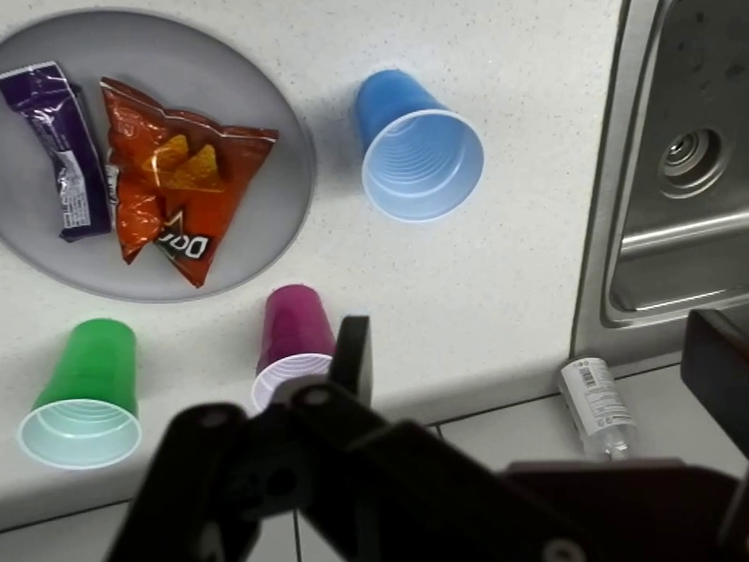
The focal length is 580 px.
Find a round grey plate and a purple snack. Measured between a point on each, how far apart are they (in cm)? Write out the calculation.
Round grey plate: pixel (138, 48), depth ≈ 42.6 cm
Purple snack: pixel (39, 94), depth ≈ 40.7 cm
Gap in the image plane ≈ 7.2 cm
Depth gap = 42.6 − 40.7 = 1.9 cm
Straight-line distance = √(gap in the image plane² + depth gap²) = √(7.2² + 1.9²) = 7.4 cm
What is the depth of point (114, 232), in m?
0.511
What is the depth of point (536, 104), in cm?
53.7
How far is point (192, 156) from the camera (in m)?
0.437
